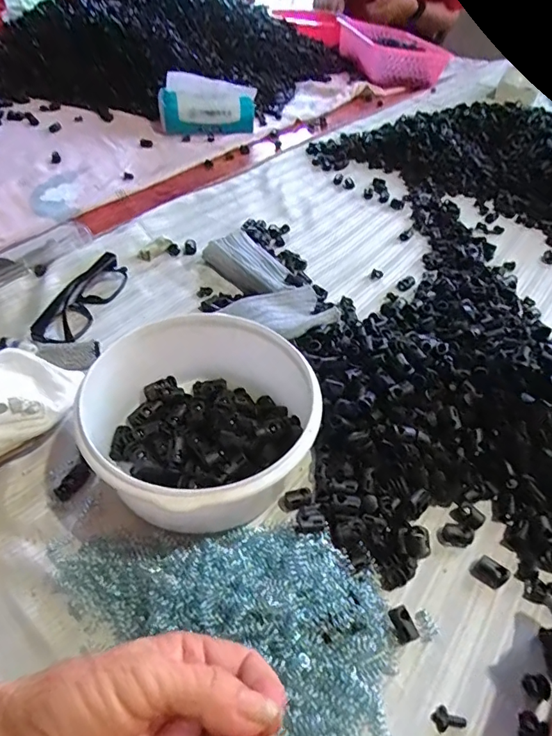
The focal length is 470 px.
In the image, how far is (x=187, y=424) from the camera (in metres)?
0.356

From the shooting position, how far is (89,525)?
326mm

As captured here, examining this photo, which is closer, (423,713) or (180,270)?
(423,713)

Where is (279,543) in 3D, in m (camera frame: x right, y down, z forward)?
(0.002, 0.118, 0.315)

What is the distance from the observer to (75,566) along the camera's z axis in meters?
0.304

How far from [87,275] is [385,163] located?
0.548 m

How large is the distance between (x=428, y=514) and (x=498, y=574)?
0.058 m

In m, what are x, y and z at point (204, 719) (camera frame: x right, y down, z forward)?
(-0.028, 0.140, 0.186)

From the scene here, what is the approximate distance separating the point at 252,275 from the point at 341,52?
1104mm

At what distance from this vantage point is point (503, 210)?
698mm

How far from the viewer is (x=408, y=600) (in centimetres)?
30.5

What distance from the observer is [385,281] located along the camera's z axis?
0.556m

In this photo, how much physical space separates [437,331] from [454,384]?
0.259ft

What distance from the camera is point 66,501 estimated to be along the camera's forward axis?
335 mm

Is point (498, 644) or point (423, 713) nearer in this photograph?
point (423, 713)

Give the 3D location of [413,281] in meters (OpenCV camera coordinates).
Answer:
(0.162, -0.102, 0.552)

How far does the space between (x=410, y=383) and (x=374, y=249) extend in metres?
0.292

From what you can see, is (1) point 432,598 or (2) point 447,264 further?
(2) point 447,264

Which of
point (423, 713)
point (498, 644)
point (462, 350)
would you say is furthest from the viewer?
point (462, 350)

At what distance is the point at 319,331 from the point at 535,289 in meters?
0.305

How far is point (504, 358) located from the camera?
14.90 inches

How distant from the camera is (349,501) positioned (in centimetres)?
33.0

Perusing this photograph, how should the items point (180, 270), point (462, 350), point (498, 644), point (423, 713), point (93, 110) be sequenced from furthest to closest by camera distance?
point (93, 110)
point (180, 270)
point (462, 350)
point (498, 644)
point (423, 713)
